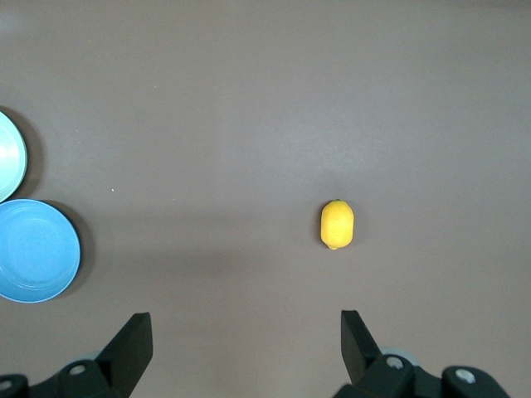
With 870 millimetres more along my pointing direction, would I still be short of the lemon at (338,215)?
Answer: No
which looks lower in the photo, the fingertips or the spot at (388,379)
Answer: The spot at (388,379)
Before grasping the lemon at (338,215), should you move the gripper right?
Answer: Yes
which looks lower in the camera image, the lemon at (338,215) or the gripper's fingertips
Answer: The gripper's fingertips
